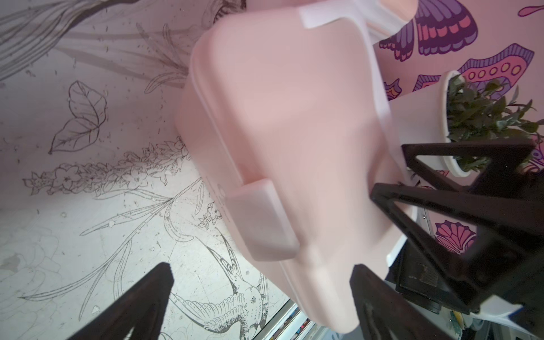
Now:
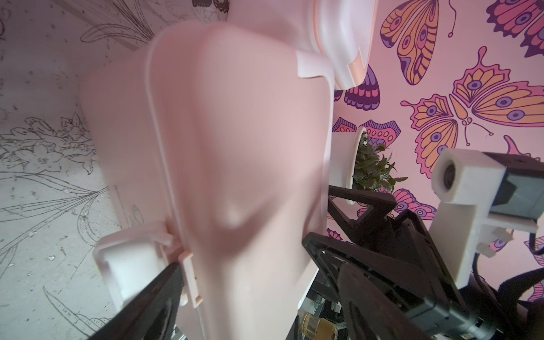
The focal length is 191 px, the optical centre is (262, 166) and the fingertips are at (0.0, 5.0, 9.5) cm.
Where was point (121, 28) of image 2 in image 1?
[167, 75]
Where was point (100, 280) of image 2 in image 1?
[187, 268]
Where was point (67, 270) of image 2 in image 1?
[163, 259]
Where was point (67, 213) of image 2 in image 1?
[156, 215]
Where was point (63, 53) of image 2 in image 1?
[136, 105]
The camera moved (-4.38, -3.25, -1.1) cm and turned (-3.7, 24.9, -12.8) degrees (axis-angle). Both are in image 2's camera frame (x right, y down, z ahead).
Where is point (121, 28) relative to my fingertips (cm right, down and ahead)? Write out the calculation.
In image 1: (167, 75)
Lens distortion: small
With the camera's turn undone = (167, 75) rotated by (3.7, -24.9, 12.8) degrees = (56, -21)
Shift in x = 56 - 121 = -65 px
Pixels from centre = 56 - 262 = -206 px
Depth = (focal length · move right - pixels from centre · move ahead) / shift = (191 · (-4.38) - (-206) · (-1.1)) / (-65) = (-836.58 - 226.6) / (-65) = -1063.18 / (-65) = 16.4 cm
Right of the camera ≈ -12.2 cm
Down from the camera ≈ -11.2 cm
Offset = (right, down, depth) - fingertips = (-12.2, -11.2, 16.4) - (0.0, 5.0, 9.5) = (-12.2, -16.2, 6.9) cm
Would the fingertips close on that exact spot? no
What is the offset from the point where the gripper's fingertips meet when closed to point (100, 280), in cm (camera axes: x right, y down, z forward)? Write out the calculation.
In image 1: (187, 268)
Lens distortion: small
With the camera's turn undone = (187, 268) rotated by (3.7, -24.9, 12.8) degrees = (37, 251)
Shift in x = 37 - 100 = -63 px
Pixels from centre = 37 - 262 = -225 px
Depth = (focal length · move right - pixels from centre · move ahead) / shift = (191 · (-4.38) - (-225) · (-1.1)) / (-63) = (-836.58 - 247.5) / (-63) = -1084.08 / (-63) = 17.2 cm
Right of the camera ≈ -14.7 cm
Down from the camera ≈ 9.7 cm
Offset = (right, down, depth) - fingertips = (-14.7, 9.7, 17.2) - (0.0, 5.0, 9.5) = (-14.7, 4.7, 7.7) cm
Would the fingertips close on that exact spot? no
